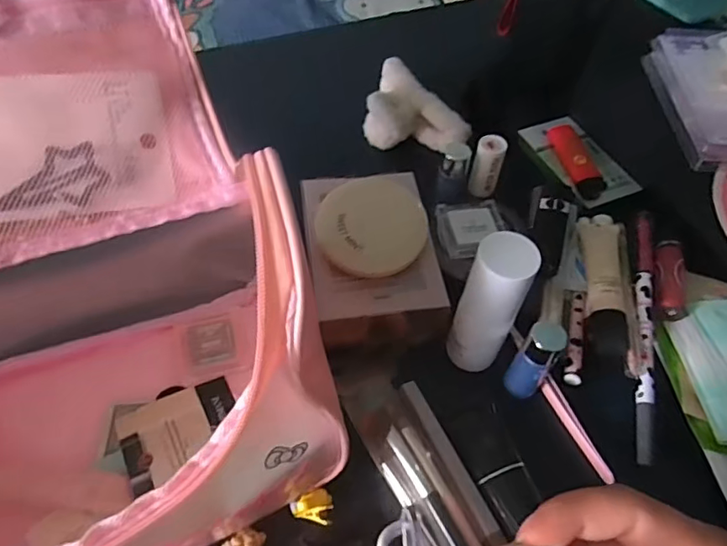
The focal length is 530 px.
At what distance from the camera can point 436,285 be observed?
337 mm

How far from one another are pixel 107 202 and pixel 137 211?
1.5 centimetres

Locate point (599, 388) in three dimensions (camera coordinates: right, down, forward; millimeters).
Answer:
(146, 71, 331)

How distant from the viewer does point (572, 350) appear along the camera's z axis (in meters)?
0.34

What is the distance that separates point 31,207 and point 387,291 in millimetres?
196

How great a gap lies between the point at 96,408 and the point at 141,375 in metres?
0.03

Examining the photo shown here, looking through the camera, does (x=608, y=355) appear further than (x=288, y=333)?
Yes

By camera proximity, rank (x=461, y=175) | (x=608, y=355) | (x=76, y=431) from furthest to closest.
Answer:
(x=461, y=175) → (x=608, y=355) → (x=76, y=431)

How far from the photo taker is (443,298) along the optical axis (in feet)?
1.08

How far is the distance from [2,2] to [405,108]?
0.923 feet

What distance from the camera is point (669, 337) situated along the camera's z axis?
1.148 feet

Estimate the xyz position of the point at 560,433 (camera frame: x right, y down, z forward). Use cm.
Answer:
(12.0, 9.8, 32.5)

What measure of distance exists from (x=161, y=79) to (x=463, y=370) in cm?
24.6

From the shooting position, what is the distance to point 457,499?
281mm

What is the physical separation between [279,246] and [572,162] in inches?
12.13

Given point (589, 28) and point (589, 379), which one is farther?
point (589, 28)

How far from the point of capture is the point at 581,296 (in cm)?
36.7

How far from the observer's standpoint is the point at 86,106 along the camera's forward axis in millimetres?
266

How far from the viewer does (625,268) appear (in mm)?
365

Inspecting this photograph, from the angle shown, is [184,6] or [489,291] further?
[184,6]

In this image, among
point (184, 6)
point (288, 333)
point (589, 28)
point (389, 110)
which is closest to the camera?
point (288, 333)

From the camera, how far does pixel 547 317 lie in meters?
0.35

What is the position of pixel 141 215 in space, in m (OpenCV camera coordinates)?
(-0.114, -0.029, 0.273)
